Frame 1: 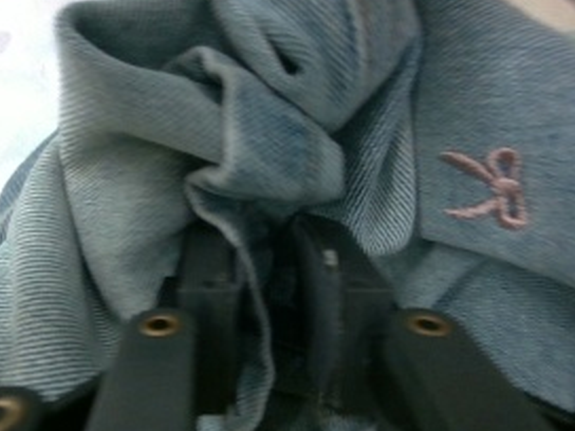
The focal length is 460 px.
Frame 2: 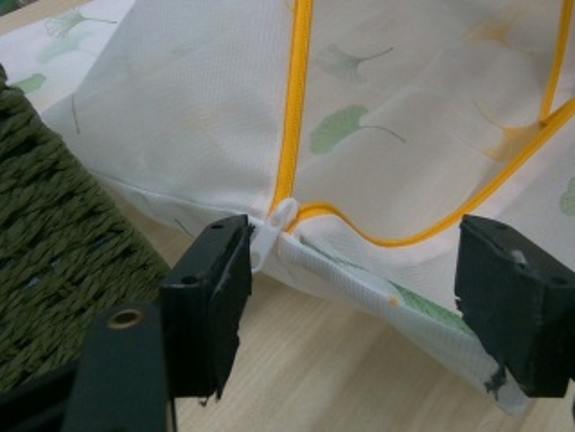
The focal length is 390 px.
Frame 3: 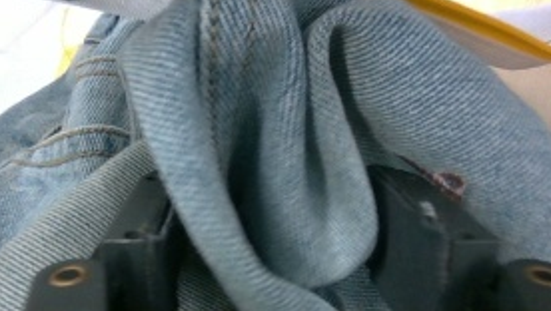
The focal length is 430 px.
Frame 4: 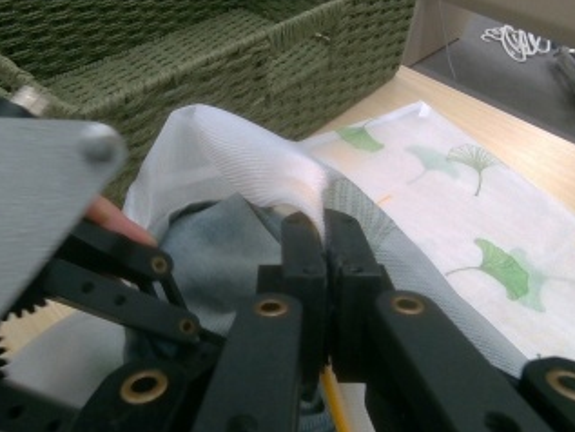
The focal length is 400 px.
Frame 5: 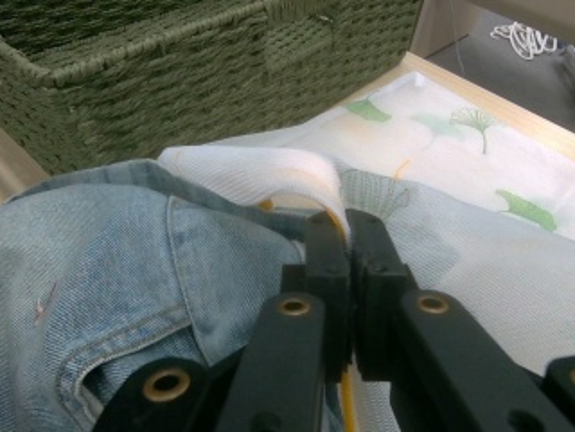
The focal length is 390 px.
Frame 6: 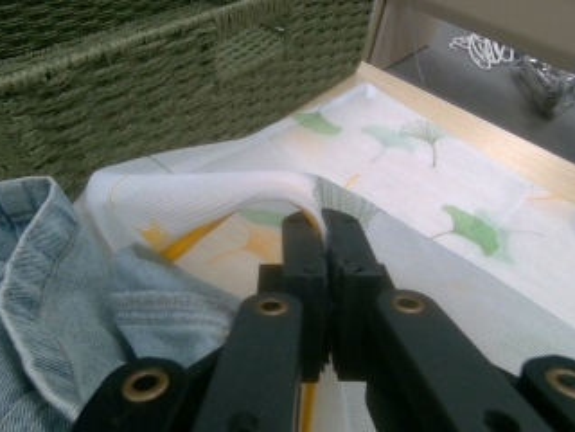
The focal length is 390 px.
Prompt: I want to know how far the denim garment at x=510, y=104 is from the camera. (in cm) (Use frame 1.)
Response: 11.1 centimeters.

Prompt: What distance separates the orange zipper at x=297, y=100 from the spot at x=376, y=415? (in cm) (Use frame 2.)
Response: 12.2 centimeters.

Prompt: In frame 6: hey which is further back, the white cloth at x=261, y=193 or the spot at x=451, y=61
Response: The spot at x=451, y=61.

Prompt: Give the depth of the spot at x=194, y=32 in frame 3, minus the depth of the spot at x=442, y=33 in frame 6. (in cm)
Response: -205.3 centimeters.

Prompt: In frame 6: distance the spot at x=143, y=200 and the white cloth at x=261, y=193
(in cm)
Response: 5.1 centimeters.

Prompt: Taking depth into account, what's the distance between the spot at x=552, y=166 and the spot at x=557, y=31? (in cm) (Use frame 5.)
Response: 126.2 centimeters.

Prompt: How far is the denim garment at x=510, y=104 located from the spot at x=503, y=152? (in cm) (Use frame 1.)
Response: 1.1 centimeters.

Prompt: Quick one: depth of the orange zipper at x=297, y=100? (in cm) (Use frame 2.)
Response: 12.4 centimeters.

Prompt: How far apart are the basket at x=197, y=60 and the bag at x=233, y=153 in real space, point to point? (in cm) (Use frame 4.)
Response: 11.6 centimeters.

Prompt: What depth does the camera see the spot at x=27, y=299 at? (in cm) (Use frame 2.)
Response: 13.5 centimeters.

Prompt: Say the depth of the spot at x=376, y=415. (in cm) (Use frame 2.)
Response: 15.0 centimeters.

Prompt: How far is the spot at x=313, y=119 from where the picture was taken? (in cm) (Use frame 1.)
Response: 9.9 centimeters.

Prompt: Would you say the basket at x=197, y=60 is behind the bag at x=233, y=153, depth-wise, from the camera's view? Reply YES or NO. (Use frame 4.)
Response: YES.

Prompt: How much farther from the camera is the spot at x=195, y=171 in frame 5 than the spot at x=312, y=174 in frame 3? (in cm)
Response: 5.8 centimeters.

